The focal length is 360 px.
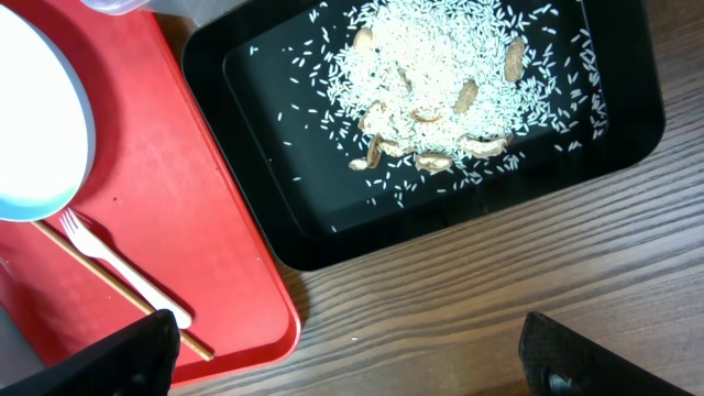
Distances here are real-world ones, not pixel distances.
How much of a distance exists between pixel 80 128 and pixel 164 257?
0.432 feet

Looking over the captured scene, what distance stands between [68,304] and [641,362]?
1.807ft

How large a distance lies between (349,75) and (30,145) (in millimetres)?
288

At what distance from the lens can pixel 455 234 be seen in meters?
0.295

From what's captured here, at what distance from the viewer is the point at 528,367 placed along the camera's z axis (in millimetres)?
91

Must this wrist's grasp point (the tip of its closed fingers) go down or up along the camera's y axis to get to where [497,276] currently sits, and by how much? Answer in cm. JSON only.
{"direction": "down", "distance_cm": 3.2}

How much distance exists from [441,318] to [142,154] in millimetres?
299

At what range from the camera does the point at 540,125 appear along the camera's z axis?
0.256 metres

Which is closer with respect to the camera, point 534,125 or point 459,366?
point 534,125

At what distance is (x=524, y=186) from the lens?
0.847ft

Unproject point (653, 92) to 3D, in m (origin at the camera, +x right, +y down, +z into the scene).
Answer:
(0.183, -0.062, 0.211)

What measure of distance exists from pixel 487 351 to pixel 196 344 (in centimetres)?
28.4

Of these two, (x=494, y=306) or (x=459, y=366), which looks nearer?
(x=494, y=306)

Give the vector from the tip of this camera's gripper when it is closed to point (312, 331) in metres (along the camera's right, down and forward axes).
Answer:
(-0.034, 0.094, 0.247)

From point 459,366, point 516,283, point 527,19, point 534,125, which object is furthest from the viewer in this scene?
point 459,366

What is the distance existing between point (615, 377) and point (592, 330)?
305 millimetres

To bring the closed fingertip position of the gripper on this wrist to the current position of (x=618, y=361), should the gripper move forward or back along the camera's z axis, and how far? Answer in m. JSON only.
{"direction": "back", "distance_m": 0.029}

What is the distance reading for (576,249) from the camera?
0.286 metres

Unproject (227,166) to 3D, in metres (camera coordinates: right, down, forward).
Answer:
(-0.097, -0.024, 0.286)

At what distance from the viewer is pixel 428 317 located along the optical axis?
32.2cm

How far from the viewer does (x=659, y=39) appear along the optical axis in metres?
0.234

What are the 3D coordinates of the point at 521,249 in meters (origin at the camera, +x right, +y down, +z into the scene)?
(0.142, 0.043, 0.291)

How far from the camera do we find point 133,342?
7.6cm

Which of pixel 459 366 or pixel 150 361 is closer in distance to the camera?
pixel 150 361

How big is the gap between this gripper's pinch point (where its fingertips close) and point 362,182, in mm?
198

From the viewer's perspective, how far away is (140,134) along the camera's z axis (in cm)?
29.9

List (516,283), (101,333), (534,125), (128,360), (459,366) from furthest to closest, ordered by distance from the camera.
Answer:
(101,333) > (459,366) > (516,283) > (534,125) > (128,360)
